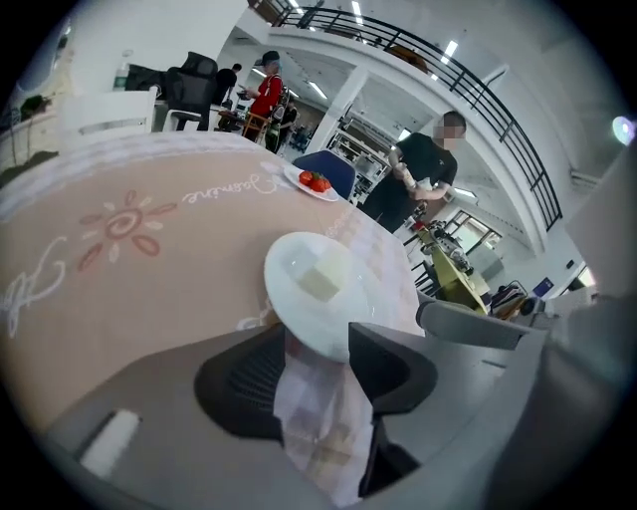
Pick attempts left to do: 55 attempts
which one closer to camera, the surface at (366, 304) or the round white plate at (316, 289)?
the round white plate at (316, 289)

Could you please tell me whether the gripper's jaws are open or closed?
The gripper's jaws are open.

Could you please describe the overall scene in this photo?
A gripper is held over a table covered with a printed cloth, in a bright indoor space with an upper level behind a railing. Plates of food sit on the table, and several people, chairs and cluttered work areas can be seen in the background.

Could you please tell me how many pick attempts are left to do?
There are 55 attempts left to do.

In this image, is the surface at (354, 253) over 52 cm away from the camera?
no

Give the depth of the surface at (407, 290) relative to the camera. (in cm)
24.3 cm

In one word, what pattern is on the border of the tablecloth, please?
Checkered

